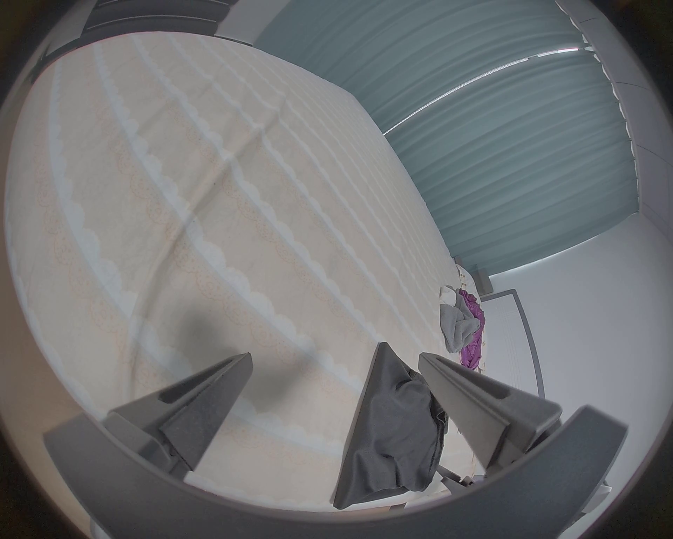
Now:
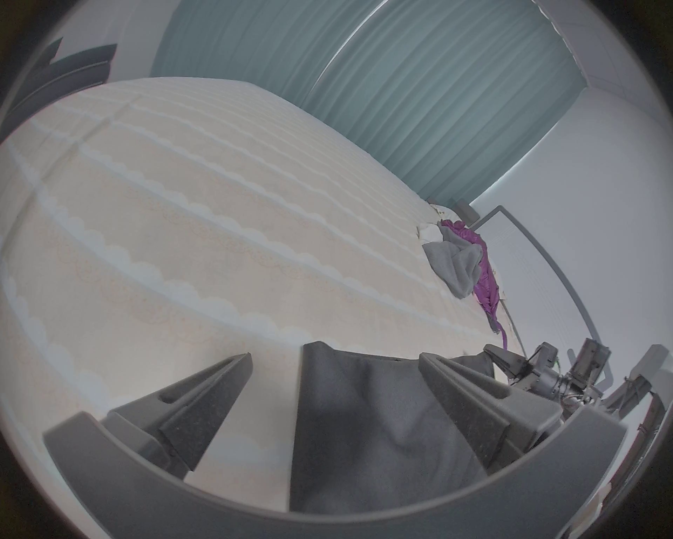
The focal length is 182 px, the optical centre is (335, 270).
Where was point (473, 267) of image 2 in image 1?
[468, 334]
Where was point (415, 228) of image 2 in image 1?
[439, 289]
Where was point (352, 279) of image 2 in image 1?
[402, 317]
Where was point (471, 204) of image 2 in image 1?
[490, 277]
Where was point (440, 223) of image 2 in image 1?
[458, 291]
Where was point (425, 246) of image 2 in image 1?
[441, 306]
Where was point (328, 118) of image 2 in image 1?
[402, 154]
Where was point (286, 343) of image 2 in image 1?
[377, 342]
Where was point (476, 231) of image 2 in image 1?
[484, 305]
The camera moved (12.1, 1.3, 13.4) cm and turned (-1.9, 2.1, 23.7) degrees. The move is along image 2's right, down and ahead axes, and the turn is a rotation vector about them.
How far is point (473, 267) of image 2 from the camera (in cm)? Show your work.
Same point in image 1: (468, 334)
Lens distortion: too large to triangulate
Depth by eye ≈ 39.3 cm
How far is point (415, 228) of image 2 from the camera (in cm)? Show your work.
Same point in image 1: (439, 289)
Lens distortion: too large to triangulate
Depth by eye ≈ 50.7 cm
